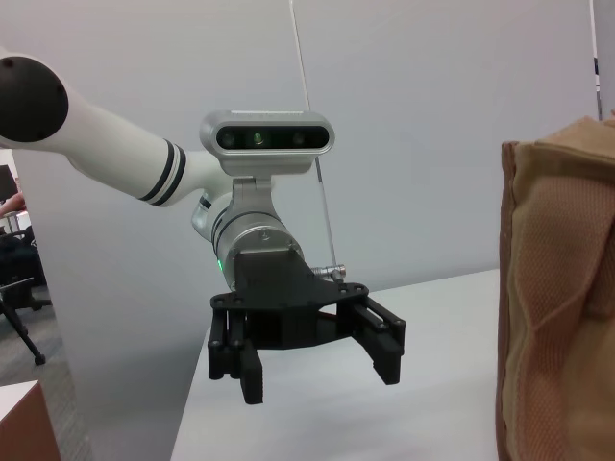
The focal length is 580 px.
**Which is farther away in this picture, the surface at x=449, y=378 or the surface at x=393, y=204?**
The surface at x=393, y=204.

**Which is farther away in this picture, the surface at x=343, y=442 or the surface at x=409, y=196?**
The surface at x=409, y=196.

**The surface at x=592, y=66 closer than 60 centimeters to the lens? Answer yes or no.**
No.

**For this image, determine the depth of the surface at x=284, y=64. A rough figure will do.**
79 centimeters.

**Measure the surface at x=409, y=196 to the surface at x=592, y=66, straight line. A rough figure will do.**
31 centimeters.

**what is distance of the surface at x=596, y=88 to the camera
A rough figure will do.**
84 centimeters.

